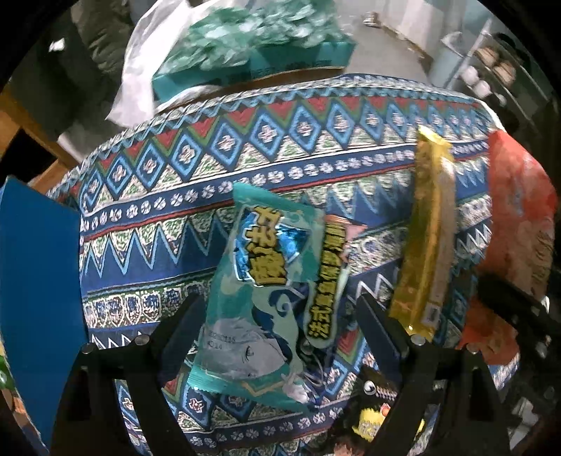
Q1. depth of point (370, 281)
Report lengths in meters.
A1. It's 0.147 metres away.

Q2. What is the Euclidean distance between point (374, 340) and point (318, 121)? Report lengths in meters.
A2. Approximately 0.169 metres.

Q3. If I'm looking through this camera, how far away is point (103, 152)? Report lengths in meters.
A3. The depth is 0.148 metres.

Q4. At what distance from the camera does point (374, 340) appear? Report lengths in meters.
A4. I'd say 0.081 metres.

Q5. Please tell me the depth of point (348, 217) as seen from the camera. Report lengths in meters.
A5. It's about 0.155 metres away.

